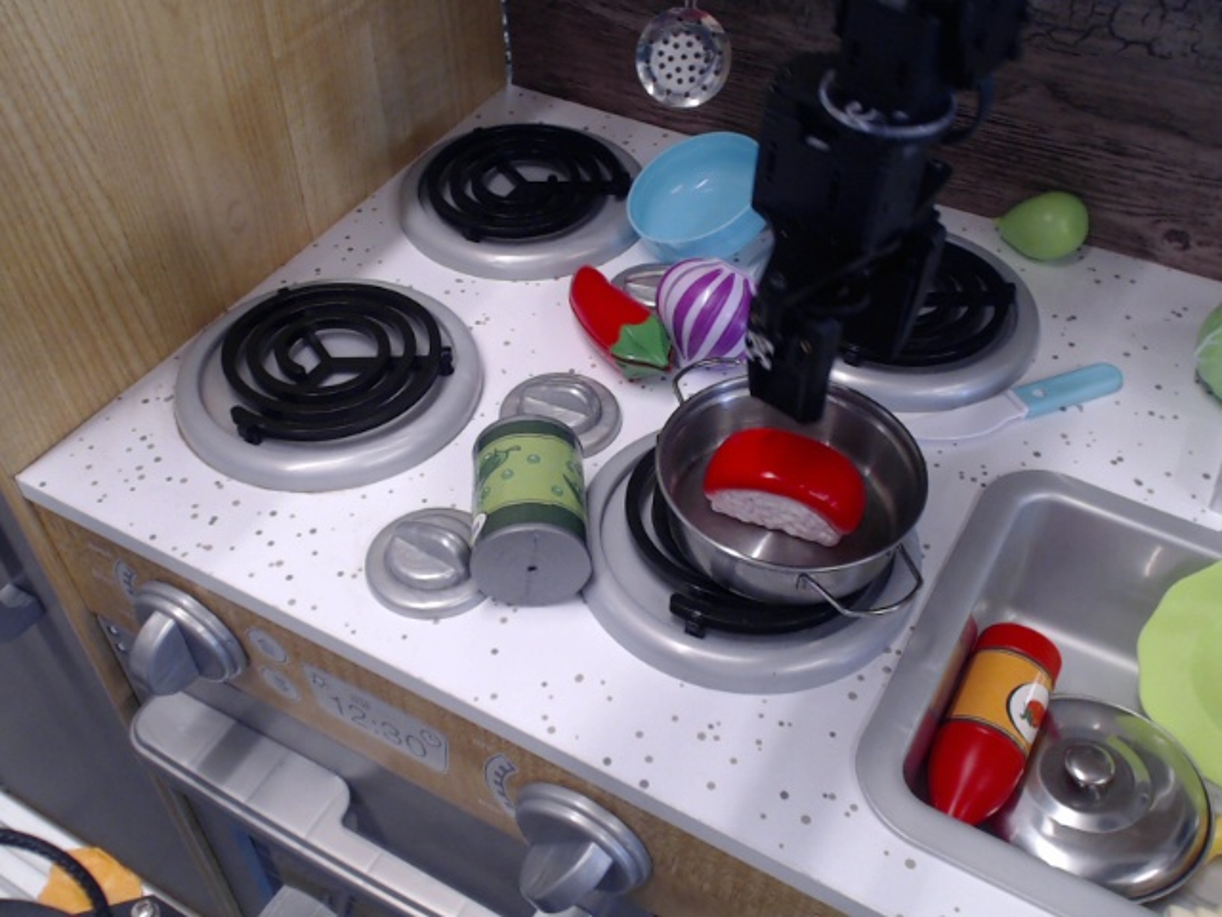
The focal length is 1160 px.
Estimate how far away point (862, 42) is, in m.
0.33
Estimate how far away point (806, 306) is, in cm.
36.8
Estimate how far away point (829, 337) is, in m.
0.37
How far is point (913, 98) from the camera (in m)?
0.33
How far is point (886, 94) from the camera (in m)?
0.34
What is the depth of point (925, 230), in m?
0.40
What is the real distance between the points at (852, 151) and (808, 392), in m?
0.08
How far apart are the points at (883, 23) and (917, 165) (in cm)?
5.3
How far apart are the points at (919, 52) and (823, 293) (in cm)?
8.6
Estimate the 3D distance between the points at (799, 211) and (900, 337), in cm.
8.0
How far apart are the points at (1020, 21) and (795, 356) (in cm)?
11.7
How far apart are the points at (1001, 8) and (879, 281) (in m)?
0.12
